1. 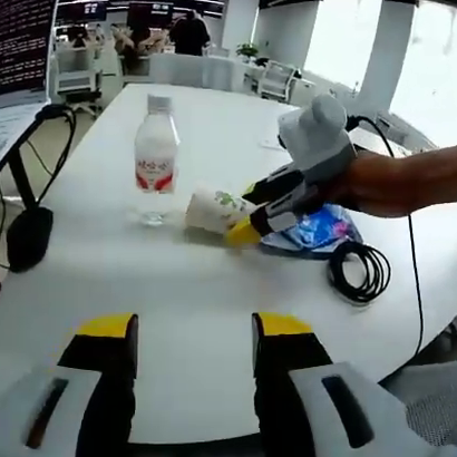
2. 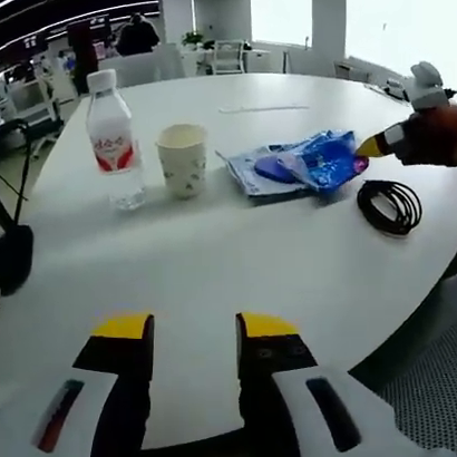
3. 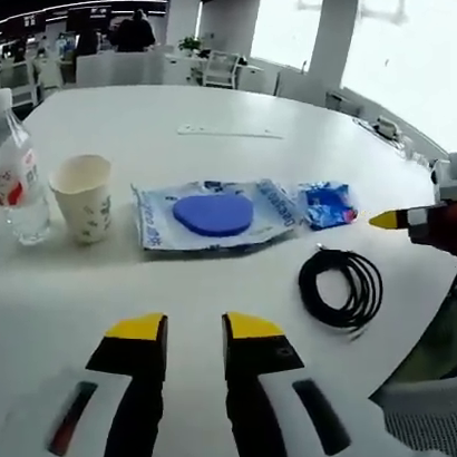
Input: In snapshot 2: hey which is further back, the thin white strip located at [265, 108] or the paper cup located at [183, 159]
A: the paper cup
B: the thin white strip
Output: B: the thin white strip
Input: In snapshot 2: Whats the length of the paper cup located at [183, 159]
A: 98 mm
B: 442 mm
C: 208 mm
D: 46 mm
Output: A: 98 mm
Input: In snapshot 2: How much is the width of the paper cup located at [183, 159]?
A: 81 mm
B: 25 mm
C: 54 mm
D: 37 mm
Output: C: 54 mm
